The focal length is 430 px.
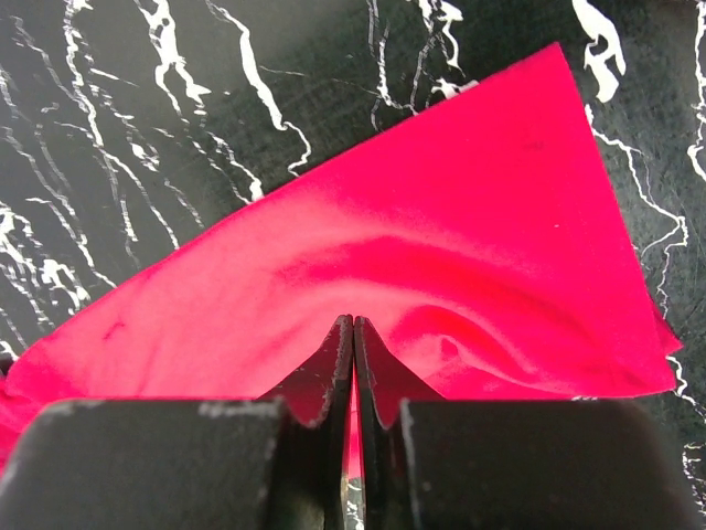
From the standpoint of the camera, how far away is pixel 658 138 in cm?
17.5

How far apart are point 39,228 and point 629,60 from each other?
36.8 centimetres

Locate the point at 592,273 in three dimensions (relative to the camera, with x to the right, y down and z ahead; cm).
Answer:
(10.6, 0.2, 19.3)

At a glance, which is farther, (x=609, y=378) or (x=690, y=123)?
(x=609, y=378)

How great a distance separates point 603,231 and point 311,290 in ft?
0.49

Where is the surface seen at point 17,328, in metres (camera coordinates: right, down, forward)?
(-0.287, 0.049, 0.360)

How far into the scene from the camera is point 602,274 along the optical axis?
7.55 inches

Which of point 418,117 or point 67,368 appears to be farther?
point 67,368

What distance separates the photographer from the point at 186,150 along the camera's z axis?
24.6 cm

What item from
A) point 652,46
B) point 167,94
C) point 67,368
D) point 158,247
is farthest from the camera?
point 67,368

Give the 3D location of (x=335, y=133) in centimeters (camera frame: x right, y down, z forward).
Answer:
(-1.1, -6.8, 21.6)

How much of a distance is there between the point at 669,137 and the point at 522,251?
0.237 ft

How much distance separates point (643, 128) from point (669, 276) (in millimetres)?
67

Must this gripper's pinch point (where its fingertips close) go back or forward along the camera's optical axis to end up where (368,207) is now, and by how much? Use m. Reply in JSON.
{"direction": "forward", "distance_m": 0.062}

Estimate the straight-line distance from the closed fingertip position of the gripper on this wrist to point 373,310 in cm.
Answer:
8.5

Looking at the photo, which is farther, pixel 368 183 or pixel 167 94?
pixel 167 94

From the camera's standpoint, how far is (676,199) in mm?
180

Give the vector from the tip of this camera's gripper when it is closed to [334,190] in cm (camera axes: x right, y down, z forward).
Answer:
(-0.9, -5.9, 6.6)

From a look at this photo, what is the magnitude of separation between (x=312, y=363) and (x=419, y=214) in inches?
4.79

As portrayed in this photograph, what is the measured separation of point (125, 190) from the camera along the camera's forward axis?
10.67 inches

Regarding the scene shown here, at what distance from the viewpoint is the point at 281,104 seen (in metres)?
0.22

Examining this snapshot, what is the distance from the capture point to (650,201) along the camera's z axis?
0.602ft

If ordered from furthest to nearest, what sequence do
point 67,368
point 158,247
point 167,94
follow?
point 67,368, point 158,247, point 167,94

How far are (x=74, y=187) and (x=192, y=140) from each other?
104mm

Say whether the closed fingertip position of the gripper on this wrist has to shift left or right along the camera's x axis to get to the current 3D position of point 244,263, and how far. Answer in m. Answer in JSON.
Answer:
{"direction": "left", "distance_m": 0.065}

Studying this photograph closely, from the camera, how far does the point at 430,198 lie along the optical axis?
0.20 metres

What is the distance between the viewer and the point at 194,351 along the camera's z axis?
298 mm
